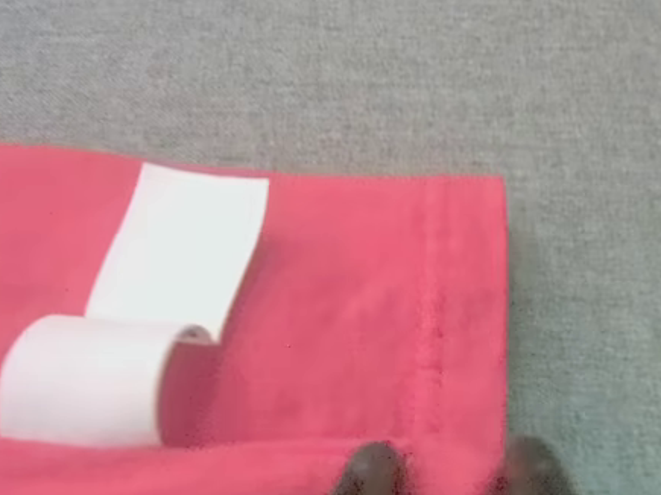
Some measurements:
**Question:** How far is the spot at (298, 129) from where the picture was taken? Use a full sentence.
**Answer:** The camera is separated from the spot at (298, 129) by 7.7 inches.

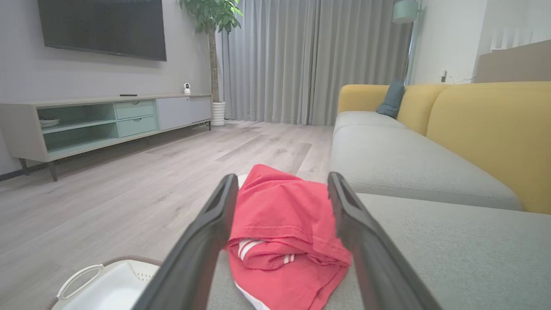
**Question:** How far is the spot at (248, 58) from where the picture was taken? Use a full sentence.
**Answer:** The camera is separated from the spot at (248, 58) by 155.5 inches.

